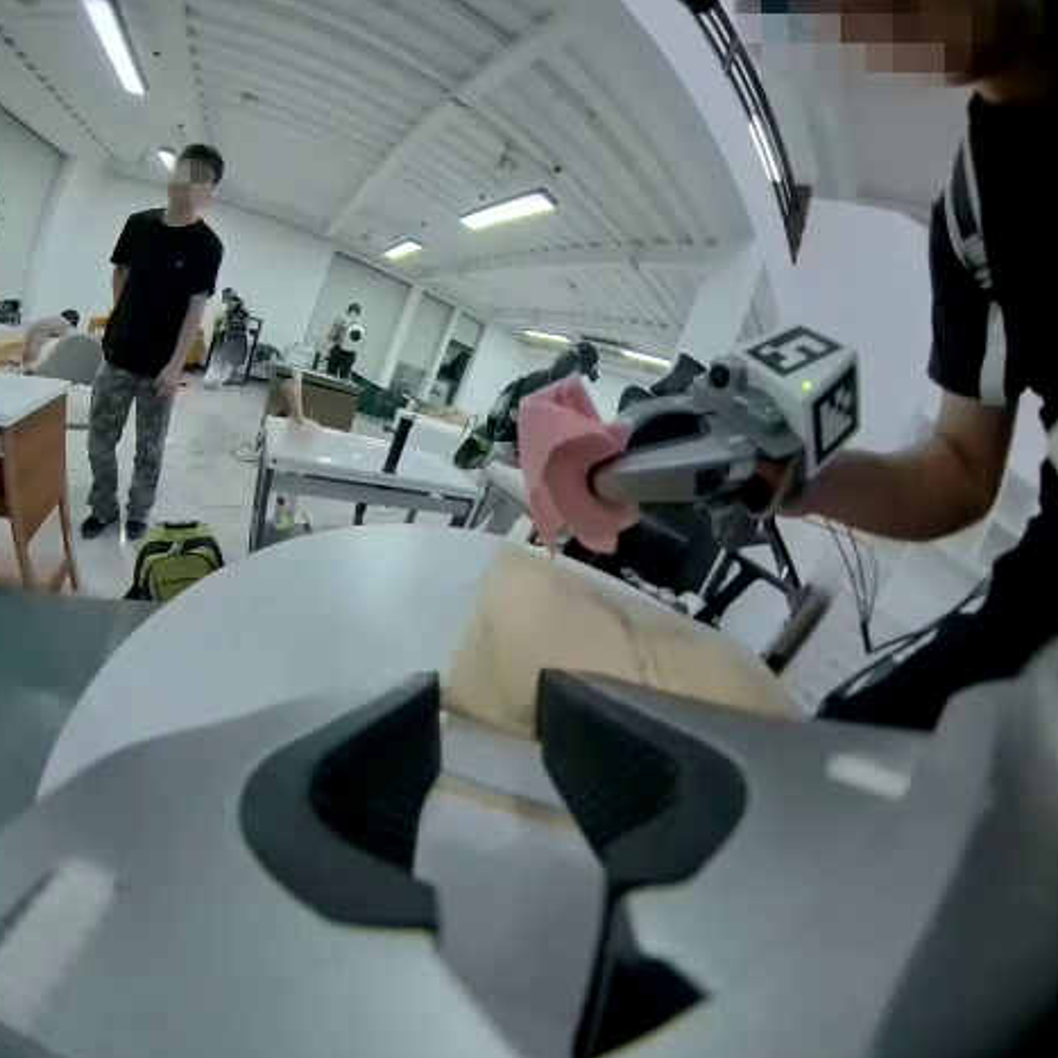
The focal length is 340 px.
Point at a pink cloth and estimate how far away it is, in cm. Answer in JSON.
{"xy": [562, 433], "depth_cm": 18.0}
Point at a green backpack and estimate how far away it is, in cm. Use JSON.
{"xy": [182, 556], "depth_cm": 90.1}
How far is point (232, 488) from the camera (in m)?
2.012
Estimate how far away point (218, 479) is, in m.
2.021
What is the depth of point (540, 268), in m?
3.465
